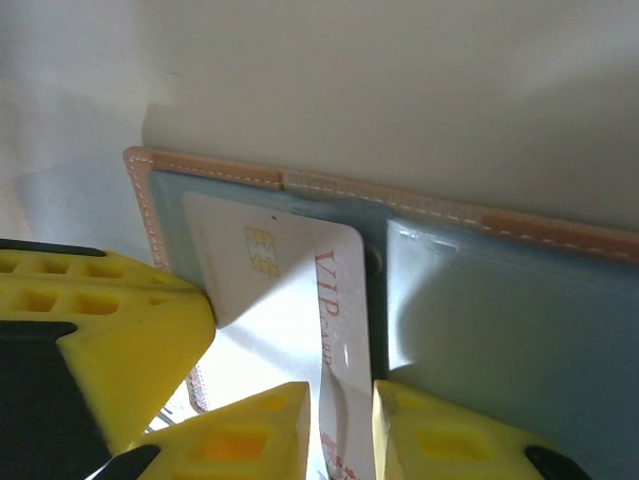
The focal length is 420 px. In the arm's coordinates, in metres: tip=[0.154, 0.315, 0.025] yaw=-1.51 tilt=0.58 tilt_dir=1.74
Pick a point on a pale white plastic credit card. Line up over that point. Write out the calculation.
Pale white plastic credit card: at (280, 301)
Spot straight below the gripper: (351, 390)
Error right in the picture ≈ -0.021 m
Error up in the picture ≈ 0.016 m
Picture right, in the arm's axes = (cos(yaw), sin(yaw)) = (cos(-1.51), sin(-1.51)) = (0.061, -0.998)
Picture up, in the arm's axes = (-sin(yaw), cos(yaw)) = (0.998, 0.061)
Move = error right × picture right + error up × picture up = -0.021 × (0.061, -0.998) + 0.016 × (0.998, 0.061) = (0.015, 0.022) m
New position = tip + move = (0.154, 0.315) + (0.015, 0.022) = (0.169, 0.337) m
Length of the move = √(0.015² + 0.022²) = 0.027 m
Lined up to begin with (within 0.02 m)? 0.027 ≥ 0.02, so no
